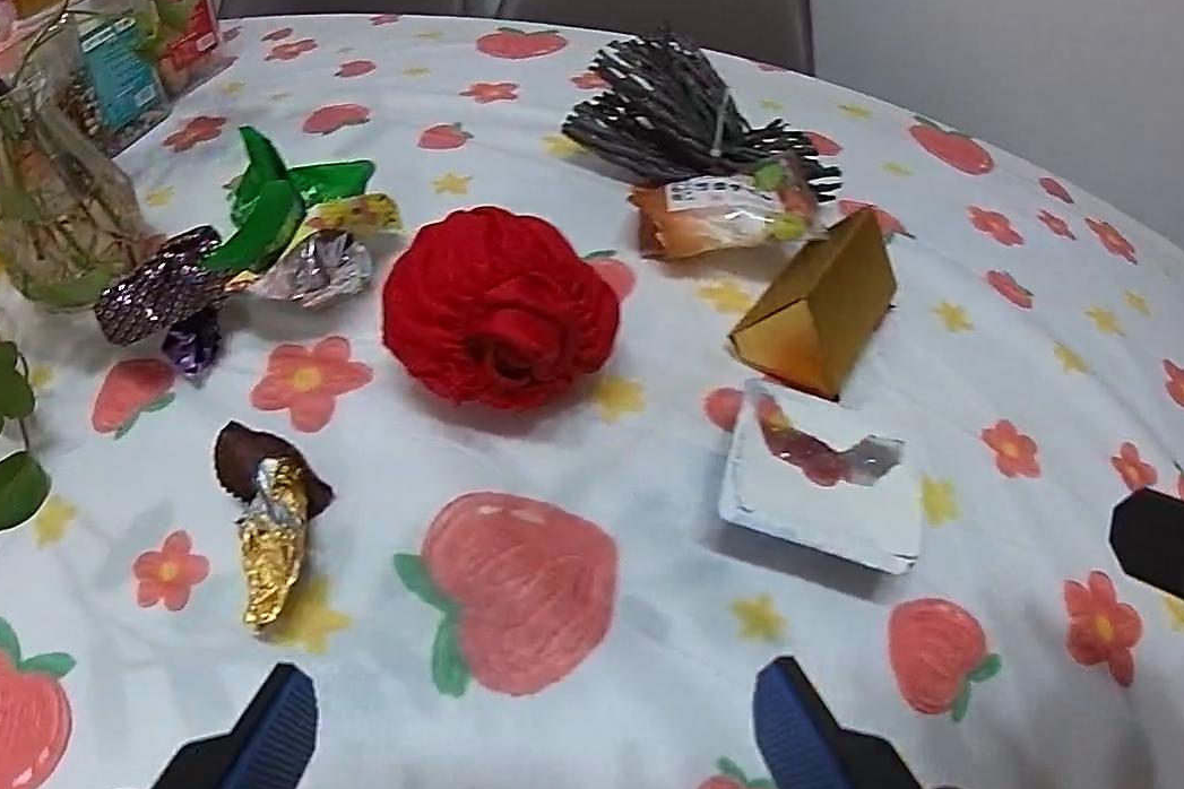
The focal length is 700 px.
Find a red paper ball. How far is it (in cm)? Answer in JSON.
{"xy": [502, 310], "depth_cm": 23.3}
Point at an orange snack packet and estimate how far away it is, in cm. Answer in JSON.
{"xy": [717, 208], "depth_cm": 30.8}
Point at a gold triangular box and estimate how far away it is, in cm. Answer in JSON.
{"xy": [819, 310], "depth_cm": 26.4}
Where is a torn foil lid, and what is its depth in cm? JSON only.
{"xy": [814, 458], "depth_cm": 24.5}
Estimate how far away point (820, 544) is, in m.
0.223
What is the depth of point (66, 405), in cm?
30.3
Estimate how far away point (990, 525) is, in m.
0.256
